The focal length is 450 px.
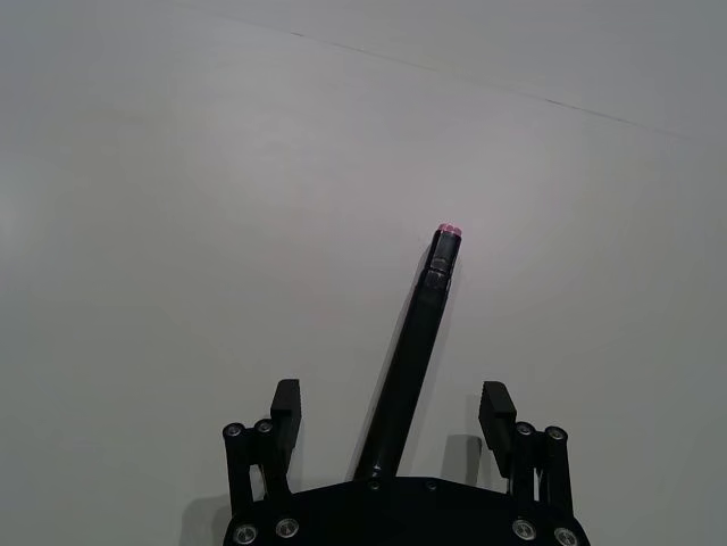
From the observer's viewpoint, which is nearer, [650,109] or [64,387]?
[64,387]

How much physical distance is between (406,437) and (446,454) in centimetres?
3.0

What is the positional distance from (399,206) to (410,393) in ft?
0.330

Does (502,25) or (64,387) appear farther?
(502,25)

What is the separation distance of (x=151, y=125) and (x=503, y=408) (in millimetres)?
221

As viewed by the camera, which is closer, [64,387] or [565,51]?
[64,387]

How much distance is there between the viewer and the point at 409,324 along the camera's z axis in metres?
0.210

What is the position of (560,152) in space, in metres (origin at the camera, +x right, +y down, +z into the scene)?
(0.117, -0.073, 0.266)

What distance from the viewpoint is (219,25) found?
10.27 inches

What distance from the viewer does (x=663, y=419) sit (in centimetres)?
22.8

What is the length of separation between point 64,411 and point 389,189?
190 millimetres

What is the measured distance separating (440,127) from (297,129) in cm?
8.3

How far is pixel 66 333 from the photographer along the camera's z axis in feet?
0.683

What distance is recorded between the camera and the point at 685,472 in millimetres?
222

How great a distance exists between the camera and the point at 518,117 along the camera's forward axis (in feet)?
0.887

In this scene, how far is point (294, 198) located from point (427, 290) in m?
0.086

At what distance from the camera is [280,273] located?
22.7 cm

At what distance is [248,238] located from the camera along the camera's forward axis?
0.755ft

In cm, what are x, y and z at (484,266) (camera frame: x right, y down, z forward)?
(6.4, -0.5, 24.1)

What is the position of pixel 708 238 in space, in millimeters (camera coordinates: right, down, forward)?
(202, -22, 260)

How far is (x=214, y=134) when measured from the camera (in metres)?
0.240
